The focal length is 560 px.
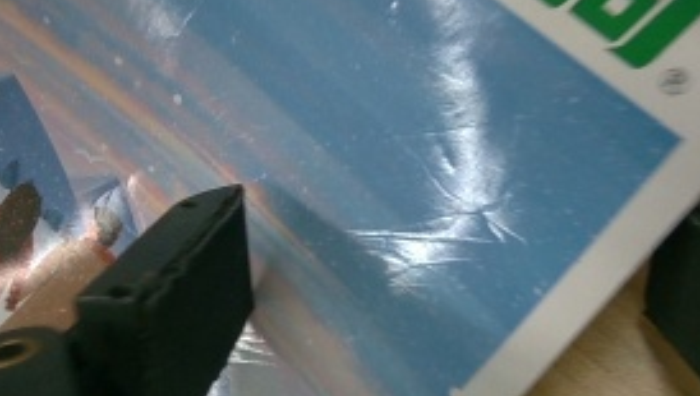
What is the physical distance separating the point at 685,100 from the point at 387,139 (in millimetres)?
60

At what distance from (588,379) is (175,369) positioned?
0.07 metres

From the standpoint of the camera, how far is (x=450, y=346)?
0.355 feet

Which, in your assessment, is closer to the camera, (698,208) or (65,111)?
(698,208)

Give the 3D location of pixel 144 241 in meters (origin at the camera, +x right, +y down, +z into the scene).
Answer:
(-0.028, 0.006, 0.079)

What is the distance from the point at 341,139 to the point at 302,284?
0.03 metres

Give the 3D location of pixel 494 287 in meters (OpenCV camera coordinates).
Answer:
(0.028, 0.018, 0.107)

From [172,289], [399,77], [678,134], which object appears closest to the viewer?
[172,289]

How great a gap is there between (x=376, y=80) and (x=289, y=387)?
0.07 metres

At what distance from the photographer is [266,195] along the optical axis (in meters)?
0.13

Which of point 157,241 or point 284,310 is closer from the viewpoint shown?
point 157,241

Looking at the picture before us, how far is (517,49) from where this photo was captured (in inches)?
4.45

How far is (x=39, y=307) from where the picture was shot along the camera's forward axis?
0.12 meters

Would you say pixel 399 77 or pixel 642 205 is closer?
pixel 642 205

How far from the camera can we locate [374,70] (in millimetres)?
126

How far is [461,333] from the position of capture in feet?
0.35

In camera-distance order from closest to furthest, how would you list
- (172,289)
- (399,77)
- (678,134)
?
(172,289)
(678,134)
(399,77)

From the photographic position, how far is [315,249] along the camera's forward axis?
0.12m

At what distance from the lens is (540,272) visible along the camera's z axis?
0.10 m

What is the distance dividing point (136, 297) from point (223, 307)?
0.02 meters

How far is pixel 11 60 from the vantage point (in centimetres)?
15.4

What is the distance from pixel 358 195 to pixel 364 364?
1.39 inches

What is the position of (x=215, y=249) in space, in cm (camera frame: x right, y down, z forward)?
(-1.9, 0.7, 8.2)
